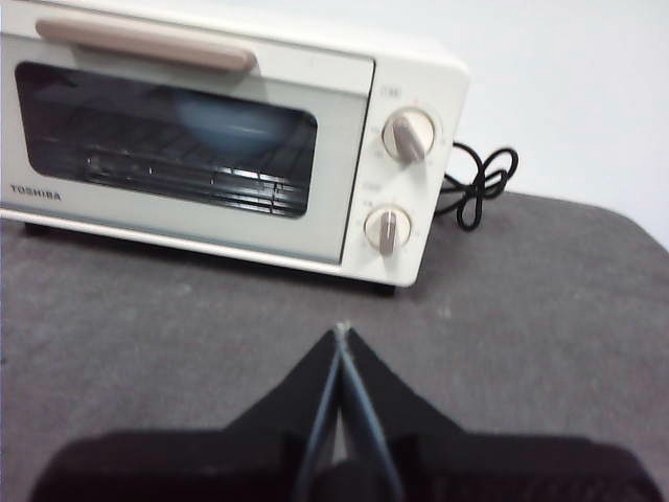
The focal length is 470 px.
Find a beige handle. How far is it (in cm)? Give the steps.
Pixel: (85, 33)
Edge pixels: (35, 25), (255, 63)
Size in pixels = sqrt((255 - 35)**2 + (63 - 25)**2) = 223 px
Real size ~ 13.7 cm
Depth = focal length * real size / size in pixels = 470 * 13.7 / 223 = 28.9 cm
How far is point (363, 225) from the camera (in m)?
0.372
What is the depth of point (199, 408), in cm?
28.5
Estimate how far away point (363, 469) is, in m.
0.094
